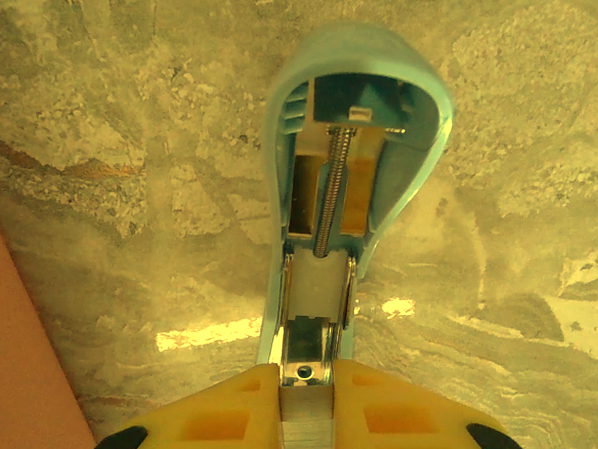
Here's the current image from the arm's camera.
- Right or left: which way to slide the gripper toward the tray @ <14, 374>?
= left
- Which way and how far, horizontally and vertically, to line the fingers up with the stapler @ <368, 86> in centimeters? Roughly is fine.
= 1 to the right, then 6 up
